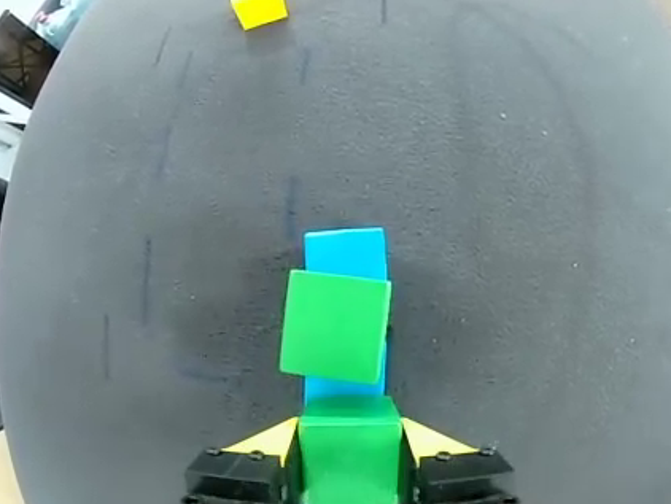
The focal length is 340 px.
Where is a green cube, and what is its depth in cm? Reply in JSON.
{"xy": [336, 314], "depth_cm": 9.6}
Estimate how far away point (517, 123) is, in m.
0.152
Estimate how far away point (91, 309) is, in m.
0.164
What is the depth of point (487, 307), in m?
0.150
